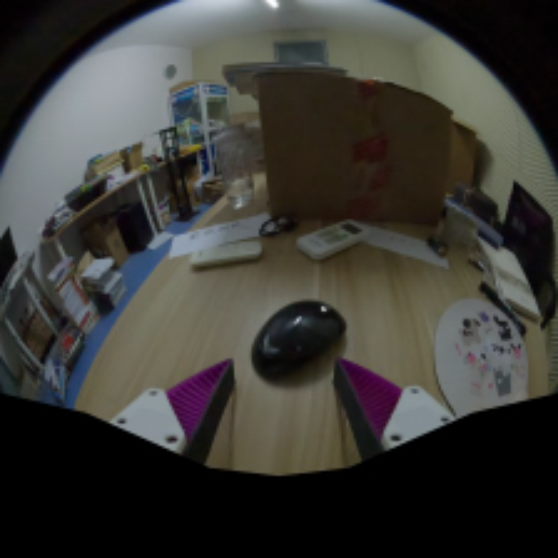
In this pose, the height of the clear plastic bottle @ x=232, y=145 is 197 mm.
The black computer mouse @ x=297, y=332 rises 36 mm from the work surface.
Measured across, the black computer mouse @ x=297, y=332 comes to 54 mm.
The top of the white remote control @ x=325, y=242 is 19 mm above the work surface.
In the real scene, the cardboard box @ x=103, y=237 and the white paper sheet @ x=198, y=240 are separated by 1794 mm, point to point.
